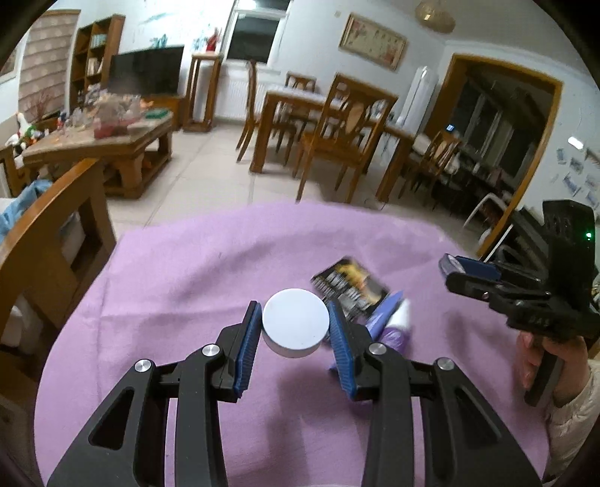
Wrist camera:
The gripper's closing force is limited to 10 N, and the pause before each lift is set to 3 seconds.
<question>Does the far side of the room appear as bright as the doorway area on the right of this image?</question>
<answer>No, the area through the doorway on the right appears noticeably darker than the rest of the room.</answer>
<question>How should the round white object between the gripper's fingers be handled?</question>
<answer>Grip it gently by opposite sides.</answer>
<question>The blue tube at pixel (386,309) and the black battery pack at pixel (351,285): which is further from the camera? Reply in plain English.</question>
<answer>That would be the black battery pack.</answer>
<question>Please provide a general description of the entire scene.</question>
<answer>A gripper with two blue-tipped fingers is positioned around a round white object above a purple-covered surface, on which several small items lie together. A person's hand holds another gripper device at the right. Behind them is a tiled living area with wooden tables, chairs, a shelf and a television.</answer>
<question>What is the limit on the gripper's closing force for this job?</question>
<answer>The gripper's closing force is limited to 10 N.</answer>
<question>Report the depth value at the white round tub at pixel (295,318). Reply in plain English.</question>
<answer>Estimated at 11.4 cm.</answer>
